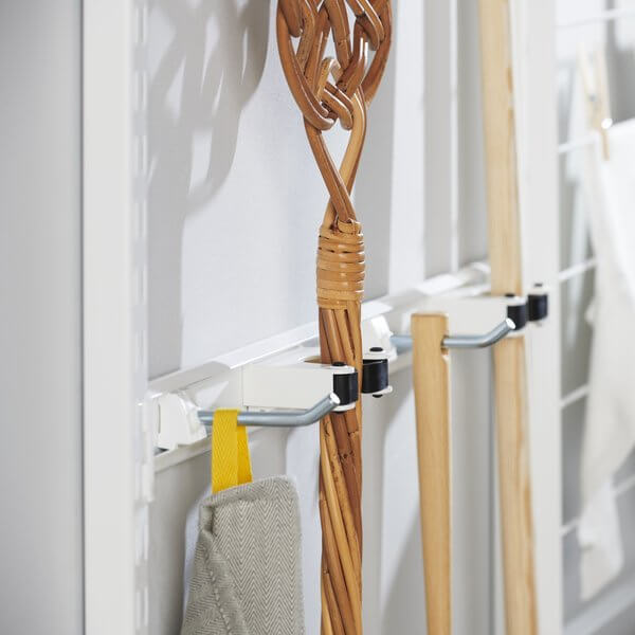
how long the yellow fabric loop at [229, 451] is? Estimated 0.044 m.
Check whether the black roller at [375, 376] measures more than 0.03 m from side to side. No
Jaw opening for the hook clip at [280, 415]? 0.009 m, roughly.
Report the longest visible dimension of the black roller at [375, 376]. Best guess, 0.023 m.
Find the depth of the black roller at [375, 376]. Around 0.991 m.
